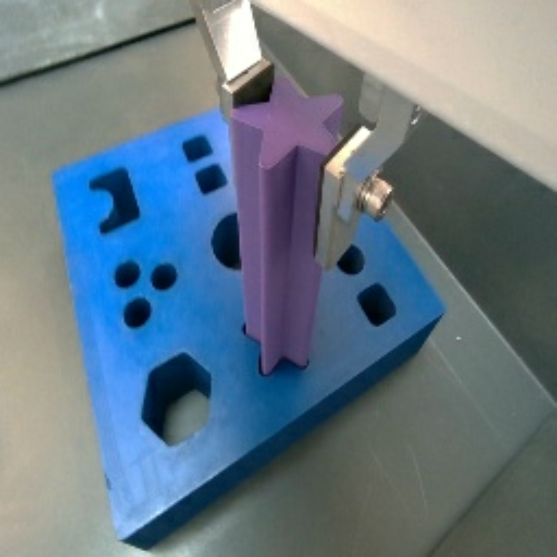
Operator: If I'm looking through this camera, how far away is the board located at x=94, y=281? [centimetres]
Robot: 23.9 centimetres
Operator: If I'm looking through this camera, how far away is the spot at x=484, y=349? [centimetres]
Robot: 28.4 centimetres
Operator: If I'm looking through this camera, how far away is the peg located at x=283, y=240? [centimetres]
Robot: 14.5 centimetres
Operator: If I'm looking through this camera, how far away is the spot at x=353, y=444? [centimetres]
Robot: 24.7 centimetres
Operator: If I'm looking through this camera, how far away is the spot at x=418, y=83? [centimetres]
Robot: 7.6 centimetres
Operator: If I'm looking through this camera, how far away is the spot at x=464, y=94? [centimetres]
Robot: 7.0 centimetres
